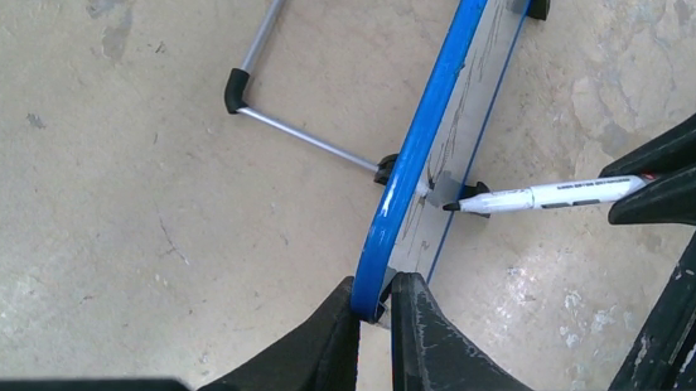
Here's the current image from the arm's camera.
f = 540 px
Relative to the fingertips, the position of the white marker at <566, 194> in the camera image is higher.
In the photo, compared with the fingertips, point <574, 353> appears lower.
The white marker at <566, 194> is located 9.8 cm from the end effector's fingertips.
